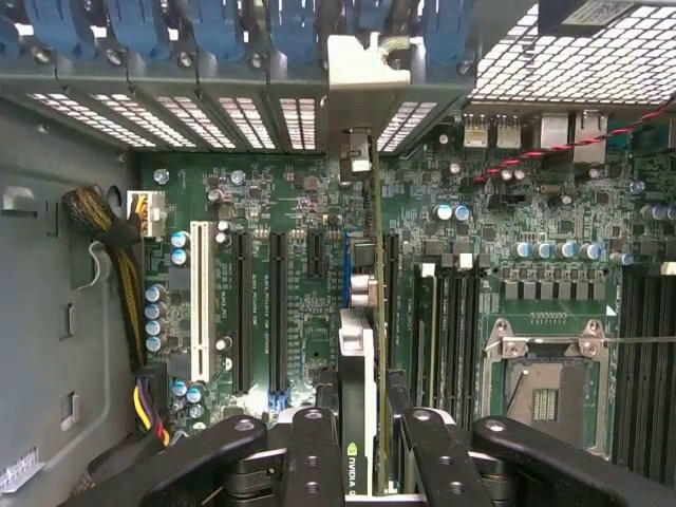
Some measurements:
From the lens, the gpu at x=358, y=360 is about 13.4 cm away.
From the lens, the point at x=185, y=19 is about 11.5 cm away.
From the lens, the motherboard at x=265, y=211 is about 23.2 cm away.
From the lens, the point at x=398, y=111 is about 14.7 cm away.
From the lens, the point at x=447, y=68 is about 12.3 cm away.
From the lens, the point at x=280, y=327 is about 23.4 cm away.
